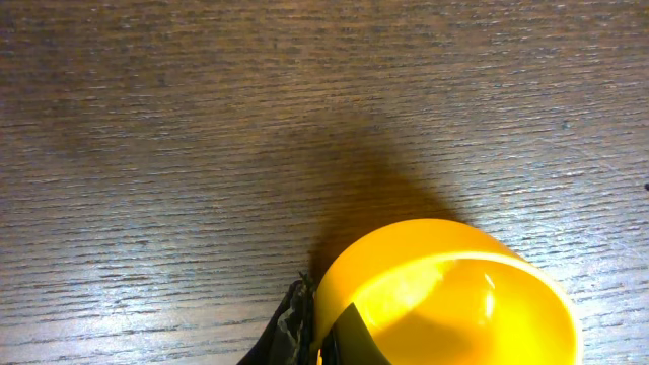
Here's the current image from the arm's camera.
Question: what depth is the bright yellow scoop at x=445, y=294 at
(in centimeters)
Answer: Roughly 10.2 centimeters from the viewpoint.

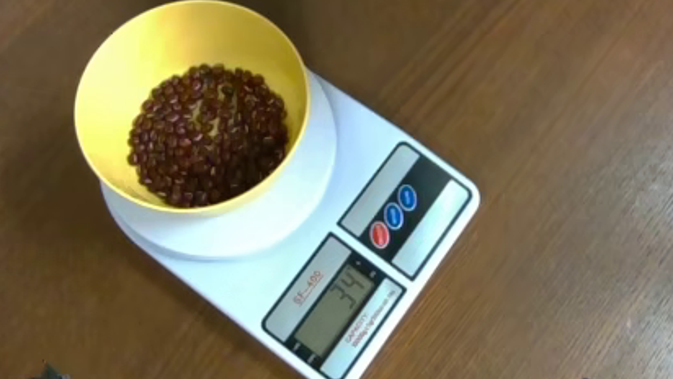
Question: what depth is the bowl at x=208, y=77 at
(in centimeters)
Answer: Roughly 31.9 centimeters from the viewpoint.

